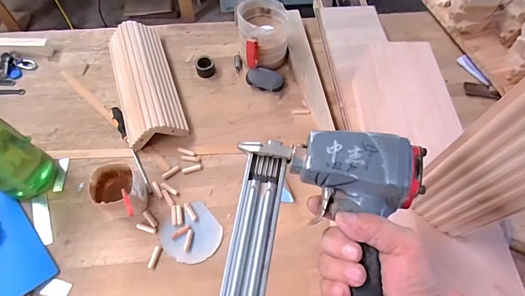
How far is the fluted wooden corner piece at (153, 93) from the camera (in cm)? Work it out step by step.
Opposite edges: (128, 20), (161, 134)
Physical size across the line of sight ≈ 27.8 cm
Apparent size = √((161 − 128)² + (134 − 20)²) = 119 px
Focal length ≈ 310 px
Depth = focal length × physical size / apparent size = 310 × 27.8 / 119 = 72.4 cm
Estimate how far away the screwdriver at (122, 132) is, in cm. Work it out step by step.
Opposite edges: (113, 106), (148, 191)
Physical size across the line of sight ≈ 20.1 cm
Apparent size = √((148 − 113)² + (191 − 106)²) = 92 px
Depth = focal length × physical size / apparent size = 310 × 20.1 / 92 = 67.7 cm
